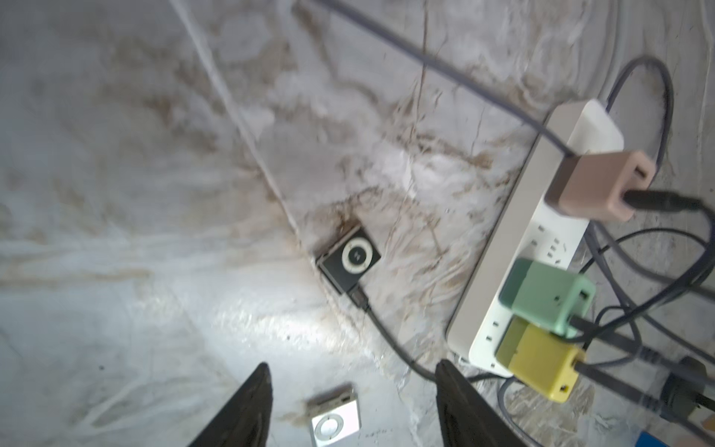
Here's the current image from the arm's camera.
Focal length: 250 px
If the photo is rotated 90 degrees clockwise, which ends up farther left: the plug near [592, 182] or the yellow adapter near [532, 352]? The yellow adapter
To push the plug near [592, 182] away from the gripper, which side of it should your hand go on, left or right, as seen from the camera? Left
